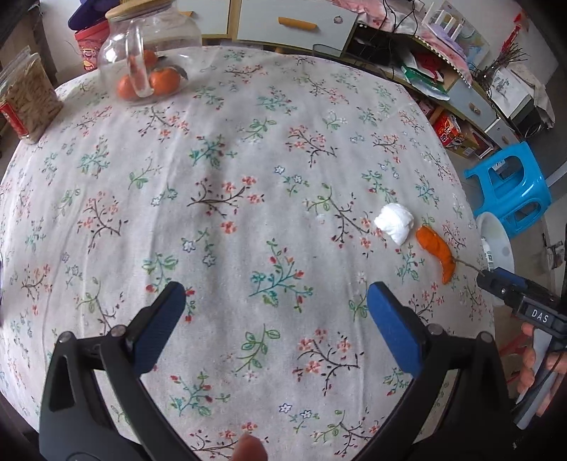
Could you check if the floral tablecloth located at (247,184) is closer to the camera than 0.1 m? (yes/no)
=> No
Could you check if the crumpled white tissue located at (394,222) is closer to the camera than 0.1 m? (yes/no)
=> No
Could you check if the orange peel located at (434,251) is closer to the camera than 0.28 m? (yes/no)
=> Yes
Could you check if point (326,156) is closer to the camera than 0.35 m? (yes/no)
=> Yes
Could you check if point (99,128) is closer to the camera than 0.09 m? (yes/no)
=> No
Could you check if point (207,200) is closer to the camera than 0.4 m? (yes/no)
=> Yes
